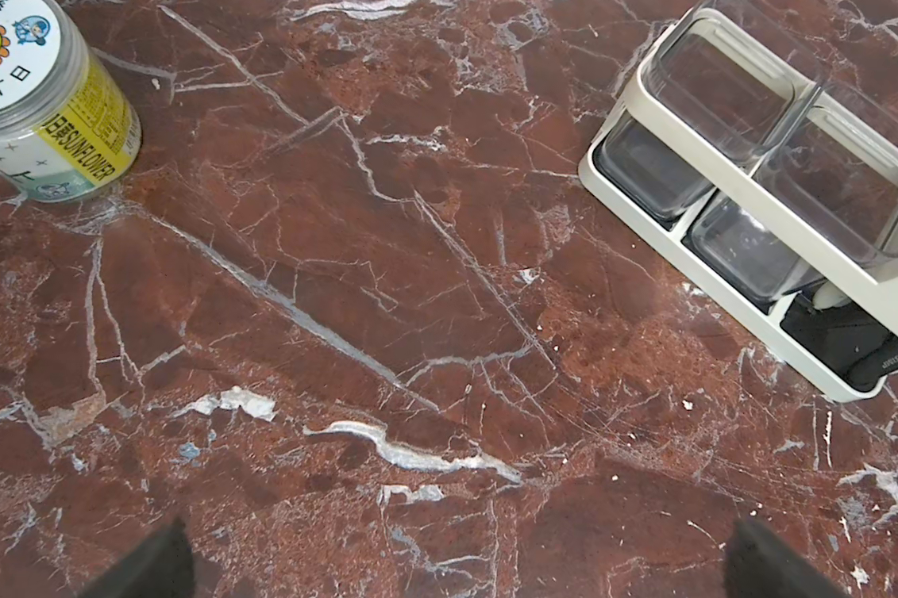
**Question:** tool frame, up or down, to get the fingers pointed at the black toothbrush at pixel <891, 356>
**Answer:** down

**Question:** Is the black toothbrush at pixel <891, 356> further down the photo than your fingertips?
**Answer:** no

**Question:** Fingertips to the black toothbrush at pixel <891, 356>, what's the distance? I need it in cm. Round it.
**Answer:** 33

